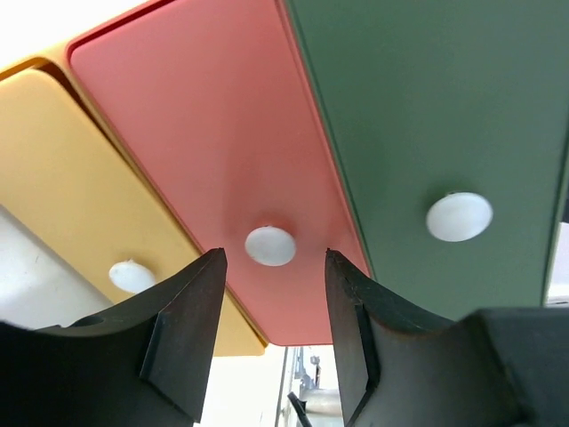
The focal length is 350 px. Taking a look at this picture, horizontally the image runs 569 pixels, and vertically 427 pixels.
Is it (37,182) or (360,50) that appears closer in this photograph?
(360,50)

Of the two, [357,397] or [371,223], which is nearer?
[357,397]

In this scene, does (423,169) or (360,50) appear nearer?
(360,50)

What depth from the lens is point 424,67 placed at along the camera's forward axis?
9.6 cm

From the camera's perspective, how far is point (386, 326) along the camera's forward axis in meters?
0.064

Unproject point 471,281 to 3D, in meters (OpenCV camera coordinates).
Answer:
(0.081, 0.030, 0.153)

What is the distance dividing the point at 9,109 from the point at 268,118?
88 mm

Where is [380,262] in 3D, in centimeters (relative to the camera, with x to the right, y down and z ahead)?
(4.0, 2.1, 15.3)

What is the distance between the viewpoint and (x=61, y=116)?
0.117 m

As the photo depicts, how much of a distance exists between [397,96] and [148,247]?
0.122 metres

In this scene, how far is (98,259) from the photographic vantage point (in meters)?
0.168

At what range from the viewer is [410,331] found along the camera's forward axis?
0.061 metres

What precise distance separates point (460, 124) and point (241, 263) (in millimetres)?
107

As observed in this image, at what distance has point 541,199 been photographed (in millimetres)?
121

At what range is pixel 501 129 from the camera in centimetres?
10.5

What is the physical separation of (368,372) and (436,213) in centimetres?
7.3

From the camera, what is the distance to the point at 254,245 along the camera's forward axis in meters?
0.147
